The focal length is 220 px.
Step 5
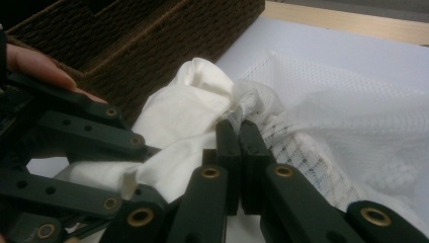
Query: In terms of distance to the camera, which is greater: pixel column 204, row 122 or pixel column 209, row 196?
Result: pixel column 204, row 122
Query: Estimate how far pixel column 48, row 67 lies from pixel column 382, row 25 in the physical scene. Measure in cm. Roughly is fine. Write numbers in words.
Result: forty-five centimetres
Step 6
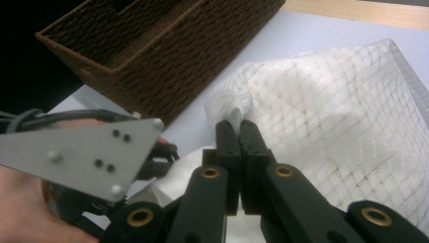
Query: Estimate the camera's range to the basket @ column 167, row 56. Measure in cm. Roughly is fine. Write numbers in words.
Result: twenty-nine centimetres
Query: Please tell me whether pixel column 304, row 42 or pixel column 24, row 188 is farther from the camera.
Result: pixel column 304, row 42
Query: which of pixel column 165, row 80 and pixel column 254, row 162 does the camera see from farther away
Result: pixel column 165, row 80
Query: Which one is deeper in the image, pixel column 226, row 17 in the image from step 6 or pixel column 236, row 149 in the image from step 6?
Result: pixel column 226, row 17 in the image from step 6
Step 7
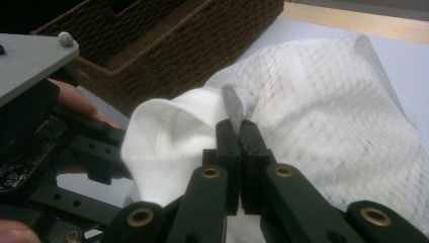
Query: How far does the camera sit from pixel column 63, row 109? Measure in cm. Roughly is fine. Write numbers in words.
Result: thirteen centimetres
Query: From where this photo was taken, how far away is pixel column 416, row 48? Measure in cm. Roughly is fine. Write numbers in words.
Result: thirty-two centimetres
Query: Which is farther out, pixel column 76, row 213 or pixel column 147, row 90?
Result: pixel column 147, row 90
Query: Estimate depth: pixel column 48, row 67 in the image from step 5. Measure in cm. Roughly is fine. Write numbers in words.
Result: eleven centimetres
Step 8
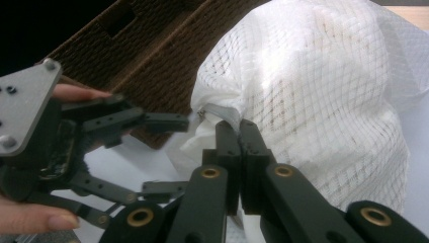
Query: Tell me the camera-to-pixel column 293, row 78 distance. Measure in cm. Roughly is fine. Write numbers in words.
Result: thirteen centimetres
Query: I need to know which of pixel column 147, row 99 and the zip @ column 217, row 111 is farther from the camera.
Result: pixel column 147, row 99
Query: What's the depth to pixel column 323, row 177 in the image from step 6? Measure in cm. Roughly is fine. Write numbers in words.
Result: sixteen centimetres
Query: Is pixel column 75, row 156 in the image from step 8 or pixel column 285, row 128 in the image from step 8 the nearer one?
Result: pixel column 285, row 128 in the image from step 8
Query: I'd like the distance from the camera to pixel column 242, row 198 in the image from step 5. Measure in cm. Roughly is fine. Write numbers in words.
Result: eight centimetres
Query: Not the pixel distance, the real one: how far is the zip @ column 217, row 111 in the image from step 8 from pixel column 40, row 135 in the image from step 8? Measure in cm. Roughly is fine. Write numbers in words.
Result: eleven centimetres
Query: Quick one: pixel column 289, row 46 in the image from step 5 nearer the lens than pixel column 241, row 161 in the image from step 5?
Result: no
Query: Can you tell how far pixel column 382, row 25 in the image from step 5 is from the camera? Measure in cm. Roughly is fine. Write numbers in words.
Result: thirty-six centimetres
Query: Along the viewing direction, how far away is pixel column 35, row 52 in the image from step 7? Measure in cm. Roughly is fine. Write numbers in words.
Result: nine centimetres
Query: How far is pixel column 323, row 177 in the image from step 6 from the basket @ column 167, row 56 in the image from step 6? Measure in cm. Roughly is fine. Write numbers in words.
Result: twenty-three centimetres
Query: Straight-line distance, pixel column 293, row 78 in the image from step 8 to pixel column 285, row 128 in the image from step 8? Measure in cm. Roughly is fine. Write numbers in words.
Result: three centimetres
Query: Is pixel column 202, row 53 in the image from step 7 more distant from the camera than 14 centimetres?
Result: yes
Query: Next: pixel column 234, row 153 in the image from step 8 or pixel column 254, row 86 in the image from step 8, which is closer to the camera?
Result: pixel column 234, row 153 in the image from step 8
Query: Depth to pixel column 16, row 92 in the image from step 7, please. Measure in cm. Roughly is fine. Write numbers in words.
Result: eight centimetres
